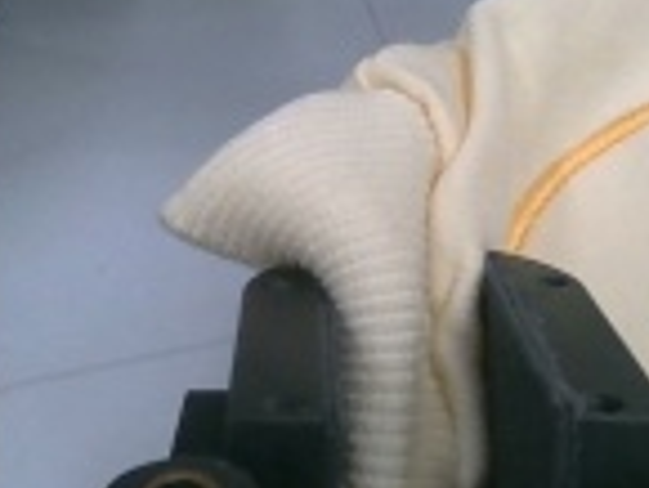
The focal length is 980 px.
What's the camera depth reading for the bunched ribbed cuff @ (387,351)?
94mm
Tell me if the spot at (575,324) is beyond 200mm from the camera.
no
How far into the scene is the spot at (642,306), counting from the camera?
162mm
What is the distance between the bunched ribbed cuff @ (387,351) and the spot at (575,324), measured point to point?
18mm
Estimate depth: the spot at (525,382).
86mm
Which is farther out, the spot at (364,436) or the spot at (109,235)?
the spot at (109,235)
